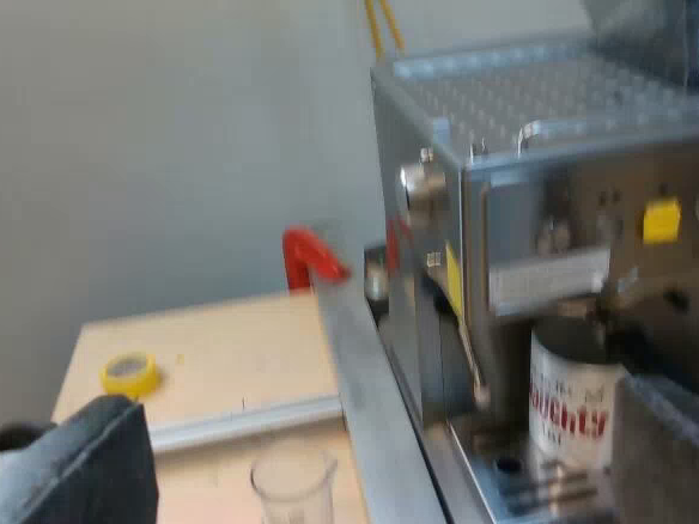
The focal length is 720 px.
The pale wooden tabletop near 226,348 is how far from the camera?
81.8cm
Depth reading at the drip tray near 523,492?
51.1cm
Calculate the distance from the espresso machine near 548,151 to the spot at pixel 198,1.
65.1cm
the depth at the aluminium rail near 370,390?
64.1cm
Tell me the distance between the camera and the spot at pixel 573,422.
50.2cm
Camera-to-mug near 570,408 range?
49.7cm
